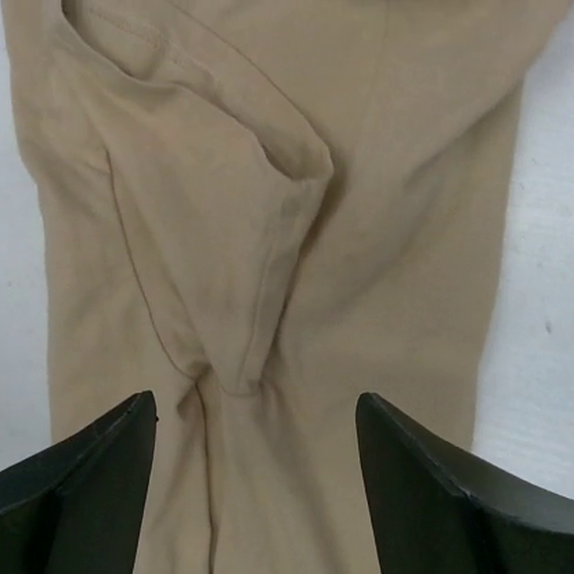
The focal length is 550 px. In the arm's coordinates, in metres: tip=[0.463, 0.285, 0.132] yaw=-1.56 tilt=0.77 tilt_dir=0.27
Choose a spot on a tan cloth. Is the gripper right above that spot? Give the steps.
Tan cloth: pixel (334, 205)
Spot straight below the gripper: (315, 344)
Error right in the image ≈ 0.009 m
Error up in the image ≈ 0.063 m
Image right, in the arm's axes = (cos(yaw), sin(yaw)) = (cos(-1.56), sin(-1.56)) = (0.011, -1.000)
Image up, in the arm's axes = (-sin(yaw), cos(yaw)) = (1.000, 0.011)
Move = error right * image right + error up * image up = 0.009 * (0.011, -1.000) + 0.063 * (1.000, 0.011) = (0.063, -0.008) m
New position = tip + move = (0.463, 0.285) + (0.063, -0.008) = (0.526, 0.277) m
Length of the move = sqrt(0.063^2 + (-0.008)^2) = 0.064 m
Lined up (within 0.02 m)? 0.064 >= 0.02, so no
